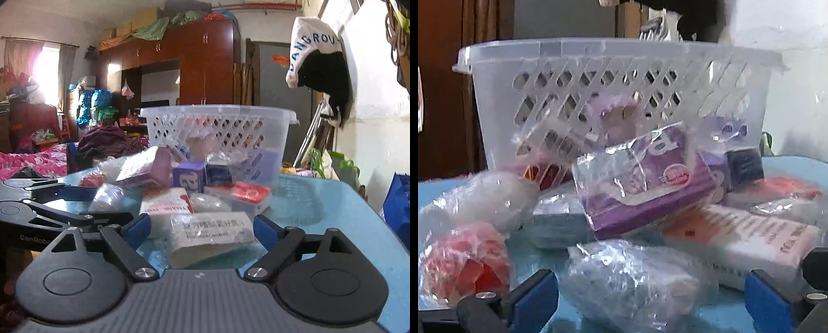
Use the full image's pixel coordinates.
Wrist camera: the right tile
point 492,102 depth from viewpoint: 27.5 cm.
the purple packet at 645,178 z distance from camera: 17.7 cm.
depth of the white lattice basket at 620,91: 28.6 cm.
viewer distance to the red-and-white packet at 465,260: 14.2 cm.
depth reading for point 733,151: 24.6 cm.
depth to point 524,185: 23.1 cm.
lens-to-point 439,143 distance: 221.5 cm.
